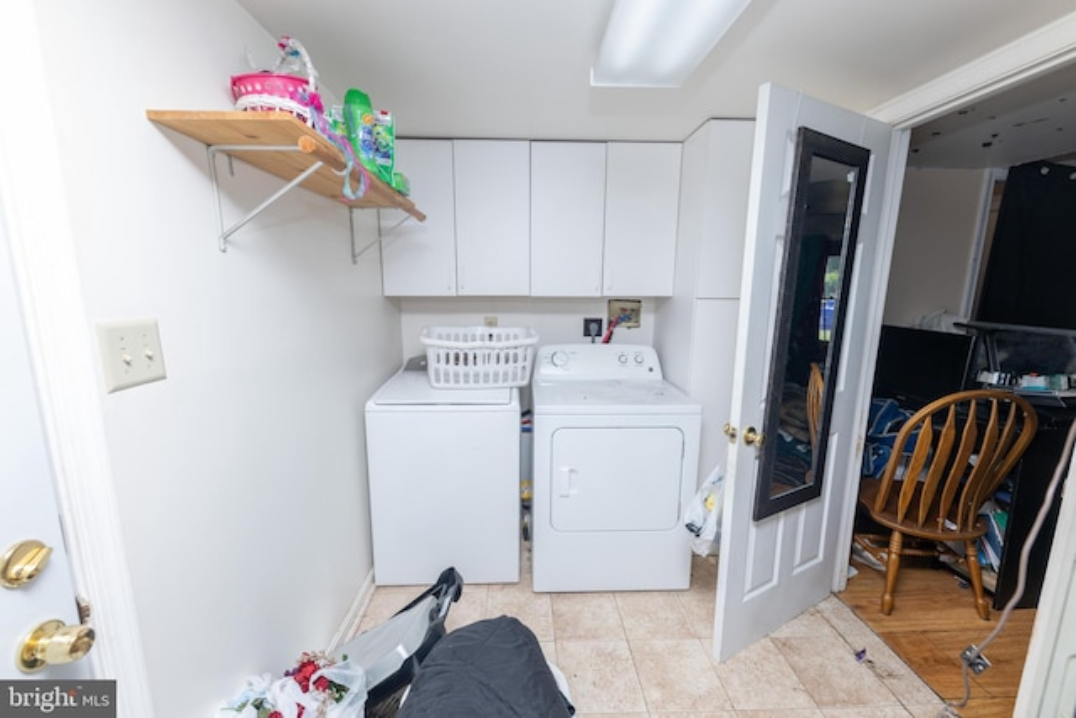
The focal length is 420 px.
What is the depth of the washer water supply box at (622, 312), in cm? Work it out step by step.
Edges: (607, 313), (641, 313)
Actual size ≈ 20.7 cm
Size in the image = 641 - 607 = 34 px
Distance from the camera = focal length · actual size / size in the image = 420 · 20.7 / 34 = 255.7 cm
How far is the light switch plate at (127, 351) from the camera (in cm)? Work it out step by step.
Edges: (121, 321), (133, 387)
Actual size ≈ 12.0 cm
Size in the image = √((133 - 121)² + (387 - 321)²) = 67 px
Distance from the camera = focal length · actual size / size in the image = 420 · 12.0 / 67 = 75.2 cm
